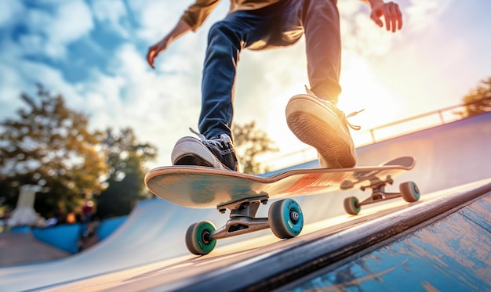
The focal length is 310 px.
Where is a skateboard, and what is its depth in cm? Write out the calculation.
Position in the image: (267, 189)
Edges: (154, 194), (416, 185)
Size in pixels = sqrt((416 - 154)**2 + (194 - 185)**2) = 262 px
True size ~ 49.5 cm
Distance = focal length * true size / size in pixels = 310 * 49.5 / 262 = 58.6 cm
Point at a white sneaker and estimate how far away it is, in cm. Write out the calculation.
Position in the image: (322, 129)
Edges: (293, 96), (354, 165)
Size in pixels = sqrt((354 - 293)**2 + (165 - 96)**2) = 92 px
True size ~ 16.7 cm
Distance = focal length * true size / size in pixels = 310 * 16.7 / 92 = 56.3 cm
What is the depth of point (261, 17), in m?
0.709
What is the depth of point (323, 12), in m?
0.677
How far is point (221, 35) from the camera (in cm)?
63.8
